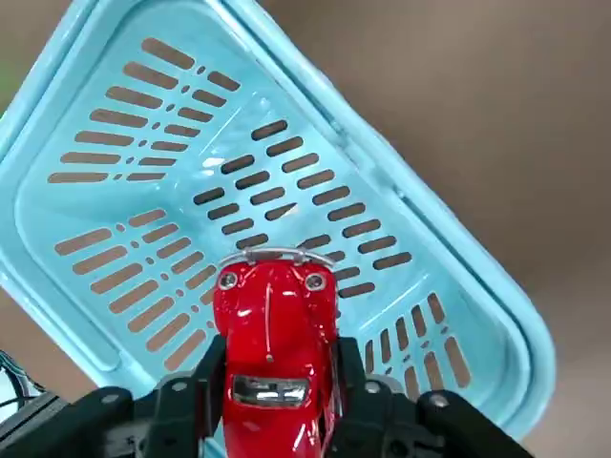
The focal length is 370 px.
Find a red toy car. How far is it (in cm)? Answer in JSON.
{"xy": [274, 304], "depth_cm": 13.1}
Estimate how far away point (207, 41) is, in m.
0.233
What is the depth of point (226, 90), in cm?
32.1
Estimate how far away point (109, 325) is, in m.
0.251
